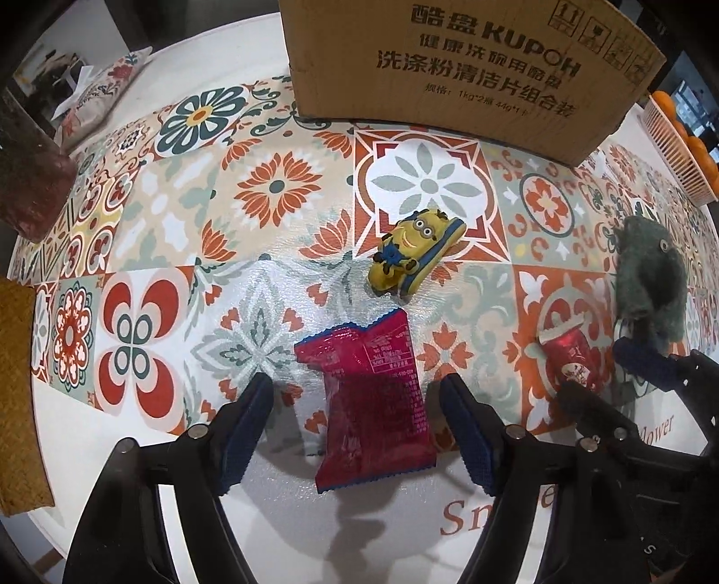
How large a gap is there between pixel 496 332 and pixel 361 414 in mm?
85

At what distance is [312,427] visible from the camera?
0.405 feet

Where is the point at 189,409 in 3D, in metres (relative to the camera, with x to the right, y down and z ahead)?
(-0.092, 0.057, 0.124)

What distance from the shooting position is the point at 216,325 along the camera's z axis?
134 mm

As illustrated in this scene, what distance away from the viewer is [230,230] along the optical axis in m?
0.15

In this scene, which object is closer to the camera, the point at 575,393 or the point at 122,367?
the point at 575,393

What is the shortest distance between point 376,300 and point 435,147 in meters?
0.12

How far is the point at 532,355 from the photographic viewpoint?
0.13 meters

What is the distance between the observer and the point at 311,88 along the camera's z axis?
0.433 feet

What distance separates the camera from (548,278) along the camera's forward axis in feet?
0.46

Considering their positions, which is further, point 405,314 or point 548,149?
point 548,149

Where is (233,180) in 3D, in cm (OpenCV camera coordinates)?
(-8.0, -8.1, 15.4)

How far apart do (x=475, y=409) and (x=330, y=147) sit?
6.64 inches

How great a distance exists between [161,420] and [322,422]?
0.10 m

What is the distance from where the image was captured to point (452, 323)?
13.5 cm

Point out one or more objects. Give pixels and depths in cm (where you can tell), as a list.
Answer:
- woven mat [18,395]
- magenta snack packet [373,395]: 10.3 cm
- yellow Minion toy [414,256]: 11.6 cm
- dark red vase [32,180]
- floral pouch [99,95]

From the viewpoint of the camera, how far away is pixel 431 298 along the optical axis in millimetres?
137

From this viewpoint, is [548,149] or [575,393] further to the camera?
[548,149]
